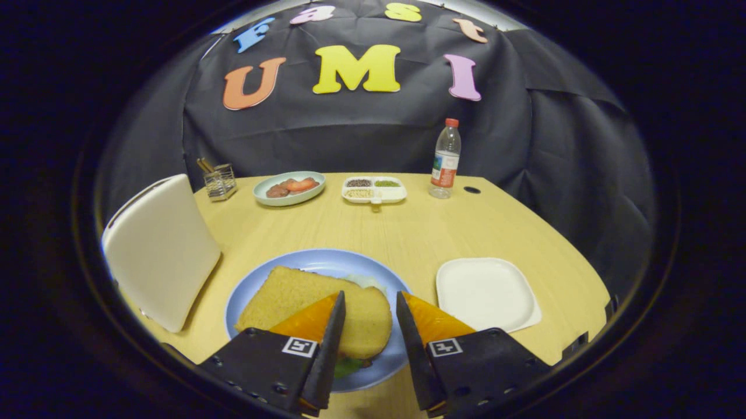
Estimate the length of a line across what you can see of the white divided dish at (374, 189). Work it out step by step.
Actual size ≈ 16.5 cm
Edge pixels: (341, 190), (406, 190)
Apparent size = 406 - 341 = 65 px
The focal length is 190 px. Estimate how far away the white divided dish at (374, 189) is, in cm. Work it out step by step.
Distance = focal length * actual size / apparent size = 190 * 16.5 / 65 = 48.2 cm
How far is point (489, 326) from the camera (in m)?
0.15
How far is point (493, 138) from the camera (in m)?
0.71
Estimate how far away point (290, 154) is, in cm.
67.7
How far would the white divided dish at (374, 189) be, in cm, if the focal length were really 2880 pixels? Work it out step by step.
Distance = focal length * actual size / apparent size = 2880 * 16.5 / 65 = 731.1 cm
